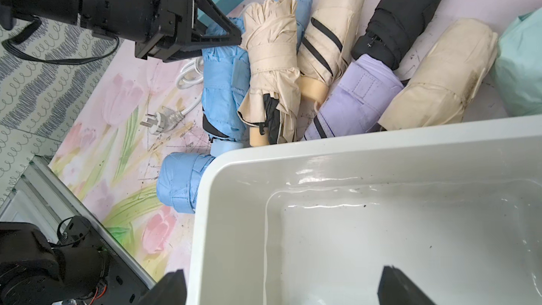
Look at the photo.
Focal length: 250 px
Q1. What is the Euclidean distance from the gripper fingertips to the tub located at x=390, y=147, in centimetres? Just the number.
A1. 11.2

